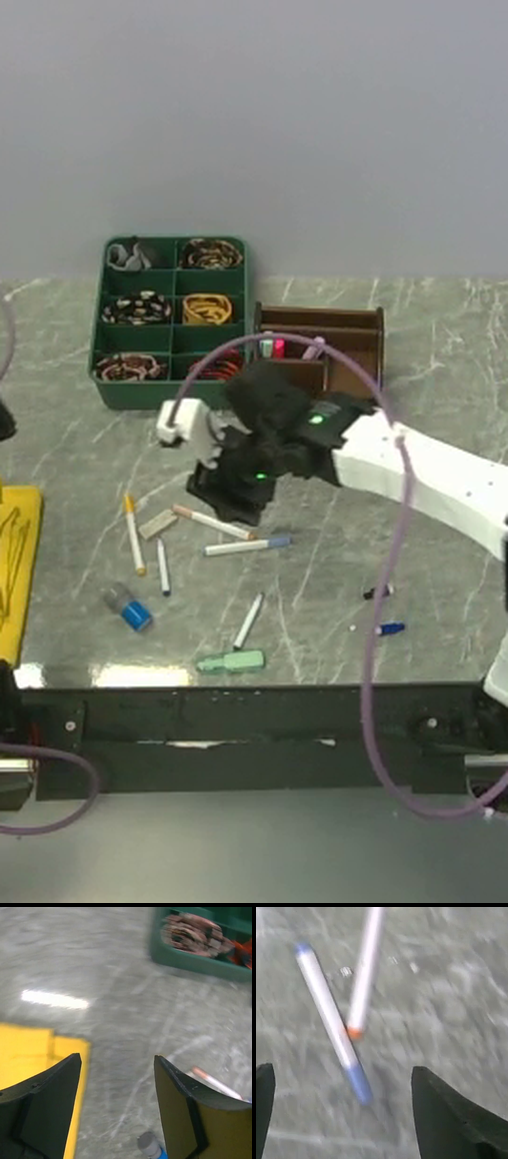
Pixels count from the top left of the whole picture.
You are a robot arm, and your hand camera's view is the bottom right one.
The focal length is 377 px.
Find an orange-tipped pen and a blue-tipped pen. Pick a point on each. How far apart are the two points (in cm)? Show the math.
Orange-tipped pen: at (369, 943), depth ≈ 25.8 cm
Blue-tipped pen: at (330, 1018), depth ≈ 26.7 cm
Gap across the image ≈ 5.8 cm
Depth gap = 26.7 - 25.8 = 0.9 cm
Distance = sqrt(gap across the image^2 + depth gap^2) = sqrt(5.8^2 + 0.9^2) = 5.9 cm
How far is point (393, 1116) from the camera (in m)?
0.290
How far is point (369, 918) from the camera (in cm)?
25.4
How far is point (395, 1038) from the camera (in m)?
0.277
